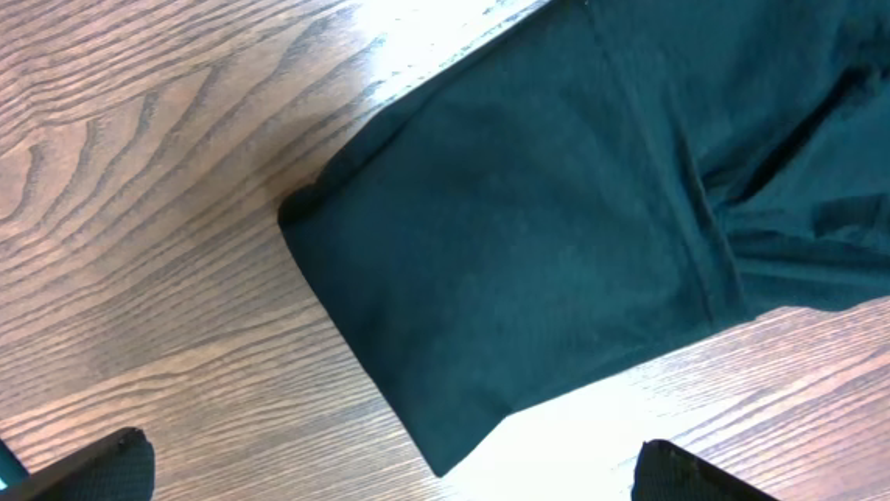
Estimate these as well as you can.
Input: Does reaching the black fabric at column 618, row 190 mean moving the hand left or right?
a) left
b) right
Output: b
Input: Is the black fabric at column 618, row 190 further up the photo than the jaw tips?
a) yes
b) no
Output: a
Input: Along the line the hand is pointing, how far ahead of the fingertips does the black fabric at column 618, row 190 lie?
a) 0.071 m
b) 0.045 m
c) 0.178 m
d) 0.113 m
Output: c
